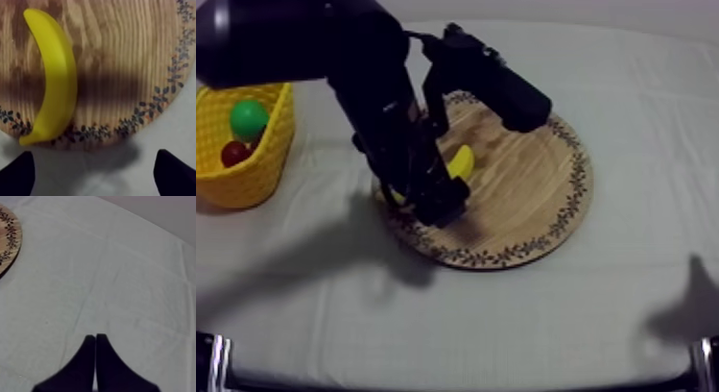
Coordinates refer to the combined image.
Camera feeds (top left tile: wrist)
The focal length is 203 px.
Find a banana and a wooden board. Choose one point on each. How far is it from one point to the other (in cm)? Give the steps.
Banana: at (54, 78), depth ≈ 20.7 cm
Wooden board: at (124, 47), depth ≈ 21.8 cm
Offset in the image plane ≈ 8.4 cm
Depth offset = 21.8 − 20.7 = 1.1 cm
Distance = √(offset in the image plane² + depth offset²) = √(8.4² + 1.1²) = 8.5 cm
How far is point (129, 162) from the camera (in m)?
0.255
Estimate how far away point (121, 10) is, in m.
0.209
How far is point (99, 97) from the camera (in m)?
0.231
